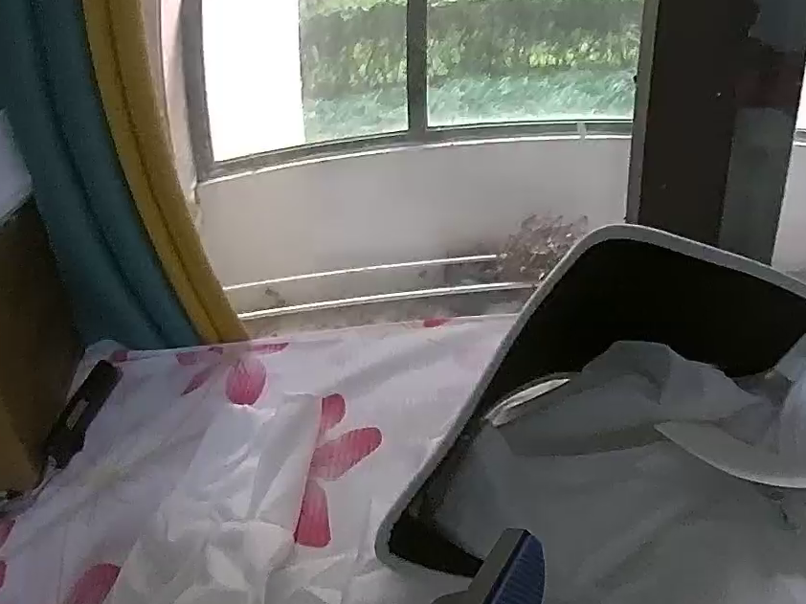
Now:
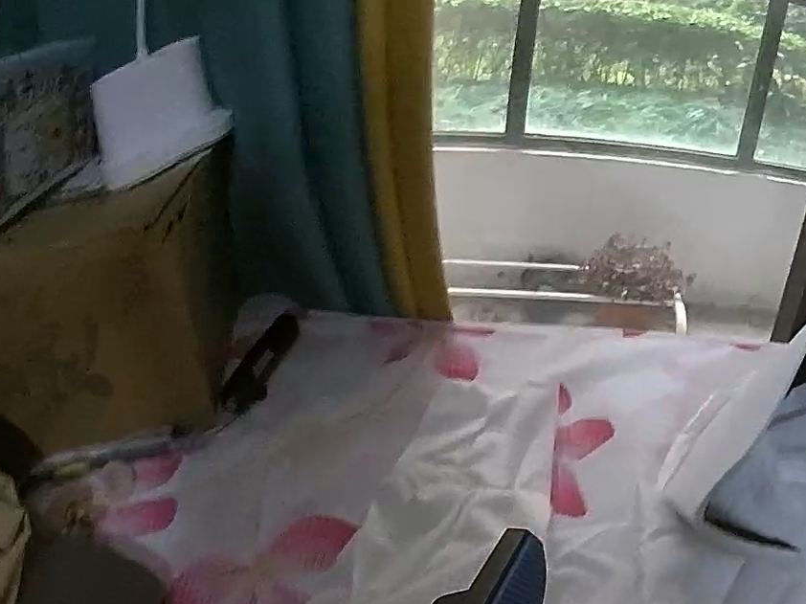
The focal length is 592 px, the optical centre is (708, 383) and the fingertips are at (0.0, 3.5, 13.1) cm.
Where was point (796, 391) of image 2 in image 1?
[590, 366]
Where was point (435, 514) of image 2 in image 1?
[182, 555]
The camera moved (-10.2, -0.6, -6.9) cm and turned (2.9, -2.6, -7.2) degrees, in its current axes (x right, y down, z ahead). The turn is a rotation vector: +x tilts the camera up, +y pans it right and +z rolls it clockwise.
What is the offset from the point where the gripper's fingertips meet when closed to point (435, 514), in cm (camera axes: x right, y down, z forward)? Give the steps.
Match in image 1: (182, 555)
Lens distortion: too large to triangulate
Depth: about 25.5 cm
Right of the camera: about -12.9 cm
Down from the camera: about 6.2 cm
From the fingertips = (right, down, depth) - fingertips = (-12.9, 6.2, 25.5) - (0.0, 3.5, 13.1) = (-12.9, 2.7, 12.4) cm
Between the fingers? no
